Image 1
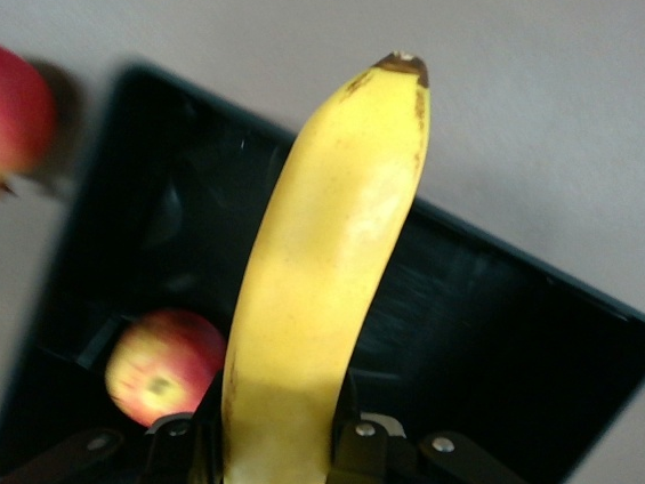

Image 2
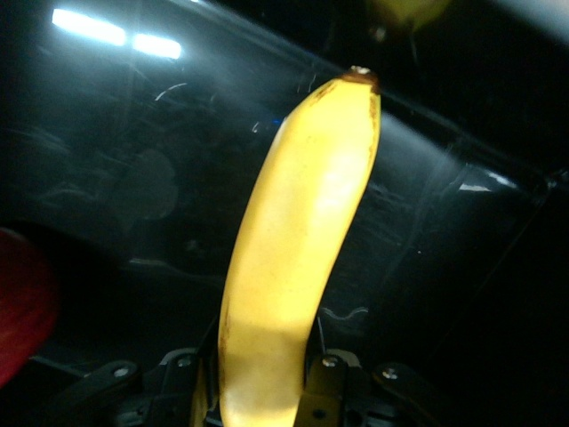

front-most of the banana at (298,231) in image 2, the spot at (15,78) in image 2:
The banana at (298,231) in image 2
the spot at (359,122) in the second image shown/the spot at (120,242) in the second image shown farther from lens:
The spot at (120,242) in the second image shown
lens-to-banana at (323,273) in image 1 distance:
0.112 meters
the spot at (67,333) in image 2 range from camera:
0.195 meters
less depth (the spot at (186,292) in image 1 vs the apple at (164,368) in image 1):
The apple at (164,368) in image 1
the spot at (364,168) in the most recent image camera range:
0.104 meters
